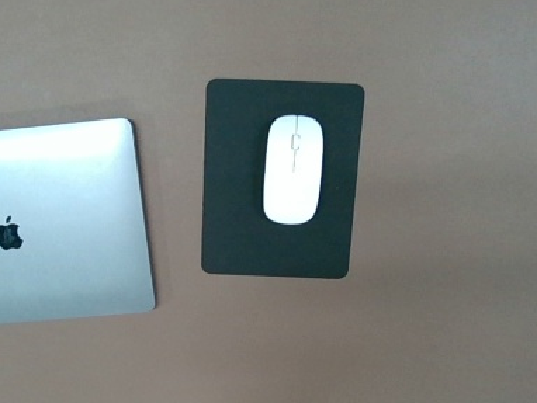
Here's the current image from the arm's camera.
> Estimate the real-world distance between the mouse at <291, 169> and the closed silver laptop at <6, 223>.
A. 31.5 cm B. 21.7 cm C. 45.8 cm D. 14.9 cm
A
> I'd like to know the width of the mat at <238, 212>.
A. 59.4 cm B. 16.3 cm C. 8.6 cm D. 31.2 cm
B
